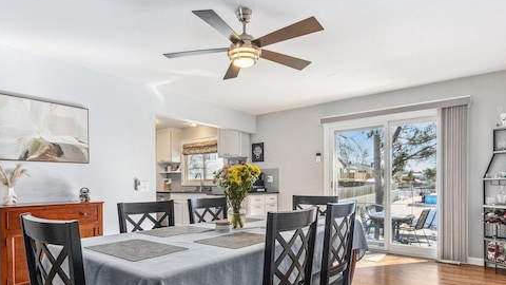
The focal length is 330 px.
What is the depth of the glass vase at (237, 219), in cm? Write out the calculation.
Edges: (232, 208), (232, 229)
Real span: about 14.3 cm
Apparent span = 229 - 208 = 21 px
Depth = focal length * real span / apparent span = 330 * 14.3 / 21 = 224.7 cm
